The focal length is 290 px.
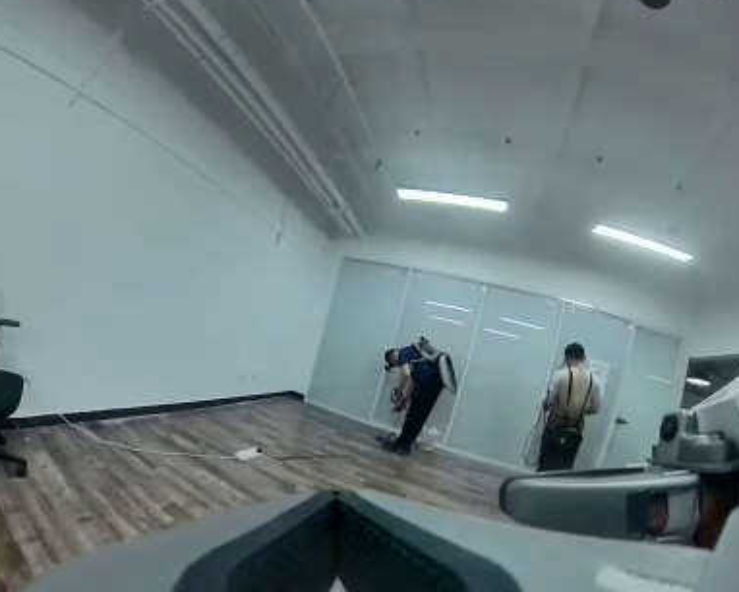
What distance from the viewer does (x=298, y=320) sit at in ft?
13.321

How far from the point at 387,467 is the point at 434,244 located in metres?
3.073

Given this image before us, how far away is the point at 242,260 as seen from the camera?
2.882 meters

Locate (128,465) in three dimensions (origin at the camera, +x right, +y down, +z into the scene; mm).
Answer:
(-1428, 967, 1196)

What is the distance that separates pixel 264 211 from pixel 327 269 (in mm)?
1661

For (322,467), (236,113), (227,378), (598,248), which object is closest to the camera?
(322,467)

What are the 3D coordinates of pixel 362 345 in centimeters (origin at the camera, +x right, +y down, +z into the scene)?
(-9.2, 71.6, 420.7)

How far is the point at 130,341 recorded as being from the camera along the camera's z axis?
1.783 metres

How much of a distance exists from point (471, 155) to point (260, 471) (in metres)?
4.057

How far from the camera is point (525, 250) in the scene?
395.2 cm

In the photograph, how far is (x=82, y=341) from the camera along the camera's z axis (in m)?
1.413

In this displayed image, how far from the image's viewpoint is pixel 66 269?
4.236 ft

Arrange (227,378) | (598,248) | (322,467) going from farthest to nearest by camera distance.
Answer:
(598,248) → (227,378) → (322,467)

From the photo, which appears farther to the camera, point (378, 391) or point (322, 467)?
point (378, 391)

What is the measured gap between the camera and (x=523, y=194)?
12.722ft

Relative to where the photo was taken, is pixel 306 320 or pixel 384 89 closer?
pixel 384 89

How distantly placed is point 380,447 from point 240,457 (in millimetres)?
1676

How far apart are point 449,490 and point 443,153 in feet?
12.524

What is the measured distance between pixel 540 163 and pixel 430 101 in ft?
4.877

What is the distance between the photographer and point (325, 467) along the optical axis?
211.7cm

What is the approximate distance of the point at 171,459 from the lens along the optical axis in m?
1.450

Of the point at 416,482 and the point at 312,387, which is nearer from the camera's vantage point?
the point at 416,482

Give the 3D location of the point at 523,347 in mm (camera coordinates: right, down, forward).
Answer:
(2036, 620, 3640)
